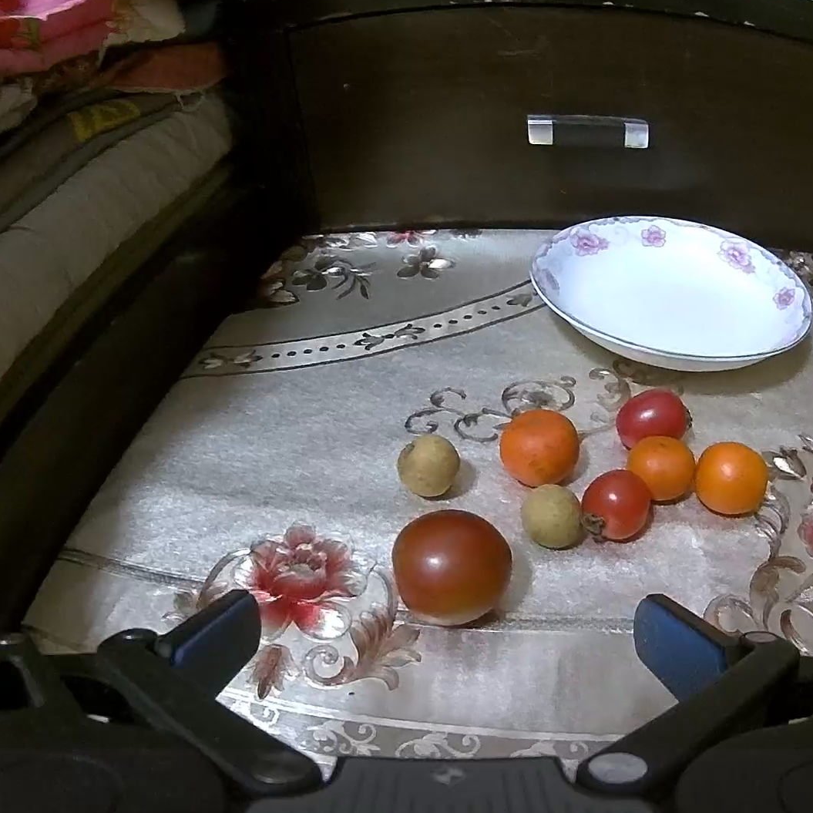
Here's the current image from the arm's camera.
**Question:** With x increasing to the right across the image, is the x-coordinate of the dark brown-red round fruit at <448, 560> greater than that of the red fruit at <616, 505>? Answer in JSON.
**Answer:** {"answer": "no"}

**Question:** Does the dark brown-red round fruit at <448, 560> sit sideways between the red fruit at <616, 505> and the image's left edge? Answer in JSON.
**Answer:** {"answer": "yes"}

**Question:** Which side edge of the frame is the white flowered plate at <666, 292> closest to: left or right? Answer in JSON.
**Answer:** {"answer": "right"}

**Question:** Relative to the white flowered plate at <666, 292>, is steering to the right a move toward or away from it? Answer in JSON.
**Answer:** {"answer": "toward"}

